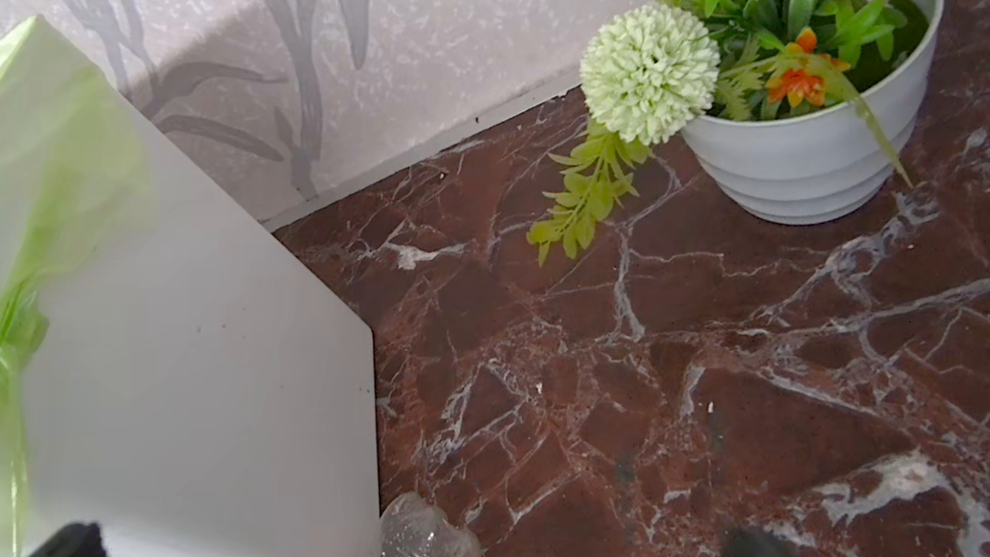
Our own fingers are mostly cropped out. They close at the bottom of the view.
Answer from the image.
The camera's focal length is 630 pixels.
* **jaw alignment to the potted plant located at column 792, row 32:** 0.18 meters right; 0.02 meters up
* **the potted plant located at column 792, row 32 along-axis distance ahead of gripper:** 0.22 meters
